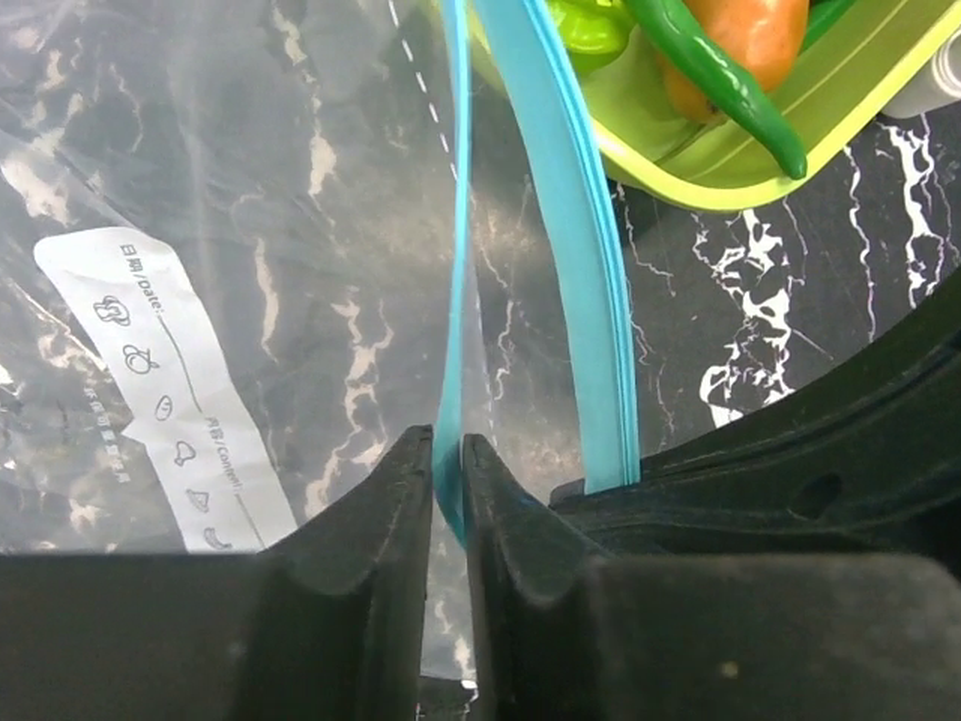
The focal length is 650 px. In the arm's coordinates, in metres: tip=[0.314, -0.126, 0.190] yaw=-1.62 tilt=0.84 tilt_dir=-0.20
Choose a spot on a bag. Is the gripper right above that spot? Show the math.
Bag: at (26, 181)
Where the gripper would land: (390, 384)
Gap right in the picture ≈ -0.164 m
Gap up in the picture ≈ 0.092 m
Picture right, in the arm's axes = (cos(yaw), sin(yaw)) = (cos(-1.62), sin(-1.62)) = (-0.049, -0.999)
Picture up, in the arm's axes = (-sin(yaw), cos(yaw)) = (0.999, -0.049)
Move = gap right × picture right + gap up × picture up = -0.164 × (-0.049, -0.999) + 0.092 × (0.999, -0.049) = (0.100, 0.159) m
Target = tip + move = (0.314, -0.126) + (0.100, 0.159) = (0.414, 0.033) m
Distance to move = √(0.100² + 0.159²) = 0.188 m
Lined up (within 0.02 m)? 0.188 ≥ 0.02, so no
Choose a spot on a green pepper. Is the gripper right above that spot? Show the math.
Green pepper: at (716, 83)
Where the gripper would land: (390, 384)
Gap right in the picture ≈ 0.127 m
Gap up in the picture ≈ 0.127 m
Picture right, in the arm's axes = (cos(yaw), sin(yaw)) = (cos(-1.62), sin(-1.62)) = (-0.049, -0.999)
Picture up, in the arm's axes = (-sin(yaw), cos(yaw)) = (0.999, -0.049)
Move = gap right × picture right + gap up × picture up = 0.127 × (-0.049, -0.999) + 0.127 × (0.999, -0.049) = (0.121, -0.133) m
Target = tip + move = (0.314, -0.126) + (0.121, -0.133) = (0.435, -0.259) m
Distance to move = √(0.121² + (-0.133)²) = 0.180 m
Lined up (within 0.02 m)? 0.180 ≥ 0.02, so no
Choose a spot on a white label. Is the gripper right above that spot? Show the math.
White label: at (168, 383)
Where the gripper would land: (390, 384)
Gap right in the picture ≈ -0.104 m
Gap up in the picture ≈ 0.001 m
Picture right, in the arm's axes = (cos(yaw), sin(yaw)) = (cos(-1.62), sin(-1.62)) = (-0.049, -0.999)
Picture up, in the arm's axes = (-sin(yaw), cos(yaw)) = (0.999, -0.049)
Move = gap right × picture right + gap up × picture up = -0.104 × (-0.049, -0.999) + 0.001 × (0.999, -0.049) = (0.006, 0.104) m
Target = tip + move = (0.314, -0.126) + (0.006, 0.104) = (0.320, -0.022) m
Distance to move = √(0.006² + 0.104²) = 0.104 m
Lined up (within 0.02 m)? 0.104 ≥ 0.02, so no
